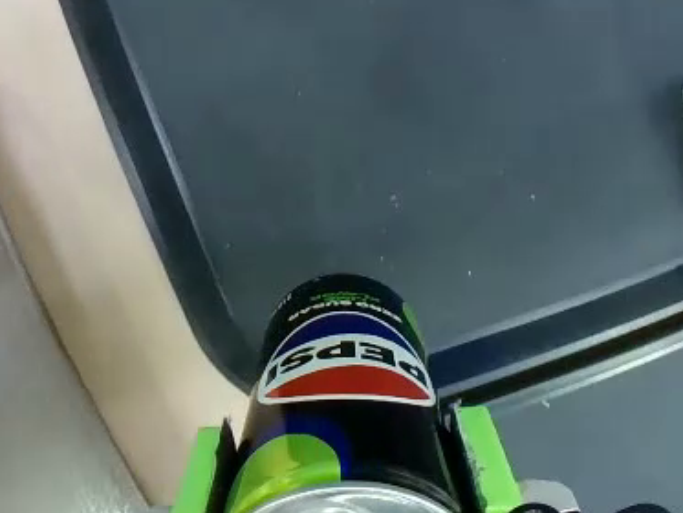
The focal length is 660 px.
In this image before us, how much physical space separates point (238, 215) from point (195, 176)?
0.87 inches

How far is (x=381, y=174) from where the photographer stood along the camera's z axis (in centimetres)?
24.4

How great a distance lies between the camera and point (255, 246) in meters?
0.250

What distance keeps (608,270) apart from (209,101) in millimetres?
173

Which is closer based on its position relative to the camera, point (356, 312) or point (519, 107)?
point (356, 312)

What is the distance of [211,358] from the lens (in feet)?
0.840

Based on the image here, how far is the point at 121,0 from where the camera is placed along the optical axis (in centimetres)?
21.8

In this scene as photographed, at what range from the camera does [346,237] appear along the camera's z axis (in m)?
0.251

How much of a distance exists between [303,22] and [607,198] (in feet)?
0.447

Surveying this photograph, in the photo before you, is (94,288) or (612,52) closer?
(612,52)

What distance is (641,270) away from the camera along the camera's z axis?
0.262 m

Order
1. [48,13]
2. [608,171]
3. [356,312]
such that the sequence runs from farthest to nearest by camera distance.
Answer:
[608,171]
[48,13]
[356,312]

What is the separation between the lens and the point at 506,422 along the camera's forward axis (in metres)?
0.283

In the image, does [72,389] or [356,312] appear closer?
[356,312]

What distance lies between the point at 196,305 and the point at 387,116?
0.334ft

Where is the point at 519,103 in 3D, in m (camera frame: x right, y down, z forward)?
(0.066, -0.057, 0.236)

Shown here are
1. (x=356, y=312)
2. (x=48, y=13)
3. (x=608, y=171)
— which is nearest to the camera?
(x=356, y=312)

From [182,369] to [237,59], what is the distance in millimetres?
128

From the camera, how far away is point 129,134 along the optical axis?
23.1 centimetres

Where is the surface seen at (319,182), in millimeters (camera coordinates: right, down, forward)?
(-8, -28, 243)

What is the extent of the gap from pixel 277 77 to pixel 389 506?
167 mm

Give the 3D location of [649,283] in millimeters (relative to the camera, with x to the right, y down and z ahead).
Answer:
(133, 11, 264)

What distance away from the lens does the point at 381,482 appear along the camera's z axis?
10.4 cm
